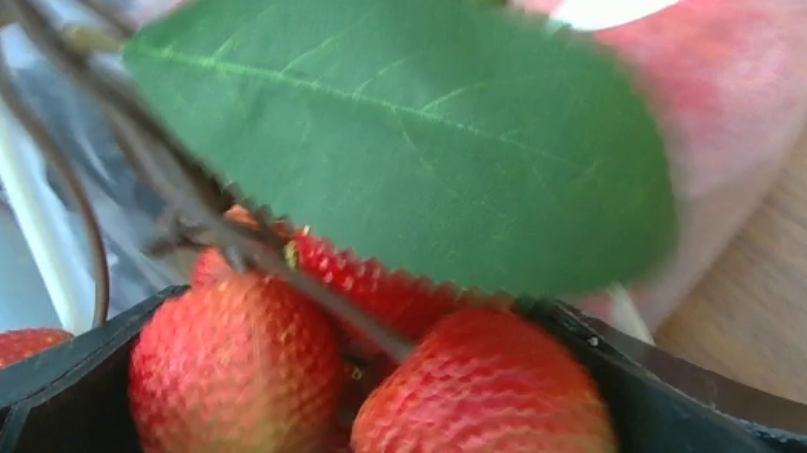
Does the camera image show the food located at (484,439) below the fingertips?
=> yes
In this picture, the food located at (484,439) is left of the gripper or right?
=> right
